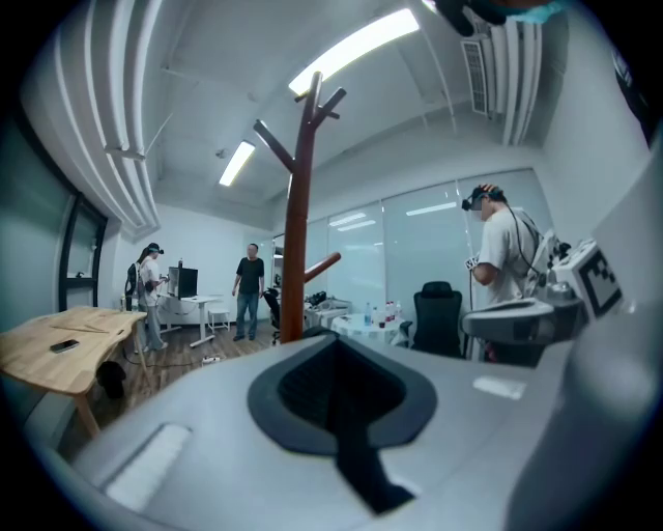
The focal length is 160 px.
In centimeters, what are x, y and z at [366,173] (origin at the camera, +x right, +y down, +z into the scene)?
(61.9, -164.3, 264.4)

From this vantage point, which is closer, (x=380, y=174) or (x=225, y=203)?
(x=380, y=174)

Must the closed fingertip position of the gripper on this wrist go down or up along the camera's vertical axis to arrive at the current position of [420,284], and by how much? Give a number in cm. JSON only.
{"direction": "down", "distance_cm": 25.0}

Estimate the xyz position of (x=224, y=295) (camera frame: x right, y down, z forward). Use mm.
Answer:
(-2662, 809, 3344)

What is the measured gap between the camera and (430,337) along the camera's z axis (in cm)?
152.4

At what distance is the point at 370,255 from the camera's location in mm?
2444

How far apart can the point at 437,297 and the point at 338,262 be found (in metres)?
1.712

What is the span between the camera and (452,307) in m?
1.456

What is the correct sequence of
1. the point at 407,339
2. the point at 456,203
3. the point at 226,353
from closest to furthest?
the point at 407,339
the point at 456,203
the point at 226,353

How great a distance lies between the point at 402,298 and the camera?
2053mm

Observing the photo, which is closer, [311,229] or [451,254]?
[451,254]

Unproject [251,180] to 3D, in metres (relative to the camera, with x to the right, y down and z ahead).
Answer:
(-2.003, -1.995, 3.333)

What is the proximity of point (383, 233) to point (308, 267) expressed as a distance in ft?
5.695

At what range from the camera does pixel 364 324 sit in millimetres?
1562

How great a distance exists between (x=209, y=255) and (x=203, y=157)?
2.177 m

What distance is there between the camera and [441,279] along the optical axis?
1.764 metres

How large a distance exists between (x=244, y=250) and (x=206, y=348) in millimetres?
2585

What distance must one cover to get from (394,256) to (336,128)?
2.258 meters

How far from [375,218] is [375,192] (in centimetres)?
47.9

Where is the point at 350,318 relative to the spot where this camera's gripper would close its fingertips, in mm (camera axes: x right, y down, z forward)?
(205, 626, 1687)

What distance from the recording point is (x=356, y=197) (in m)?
2.729

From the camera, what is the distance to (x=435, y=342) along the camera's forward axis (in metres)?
1.470

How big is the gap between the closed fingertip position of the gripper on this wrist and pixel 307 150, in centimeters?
28.2

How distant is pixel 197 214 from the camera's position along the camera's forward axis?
2913 millimetres

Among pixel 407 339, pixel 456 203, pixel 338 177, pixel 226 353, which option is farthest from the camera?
pixel 338 177

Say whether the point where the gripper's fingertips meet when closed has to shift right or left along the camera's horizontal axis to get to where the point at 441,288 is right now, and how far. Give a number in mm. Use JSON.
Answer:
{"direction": "right", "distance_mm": 1239}
